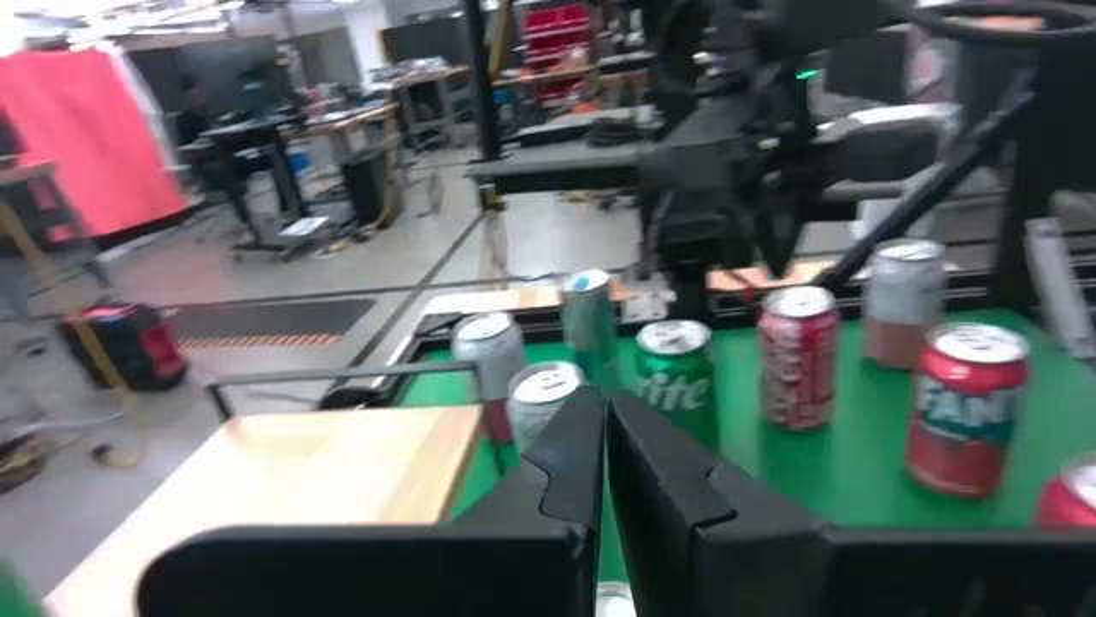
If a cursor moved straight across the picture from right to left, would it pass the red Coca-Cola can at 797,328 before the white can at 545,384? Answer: yes
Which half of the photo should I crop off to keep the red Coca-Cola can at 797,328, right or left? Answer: left
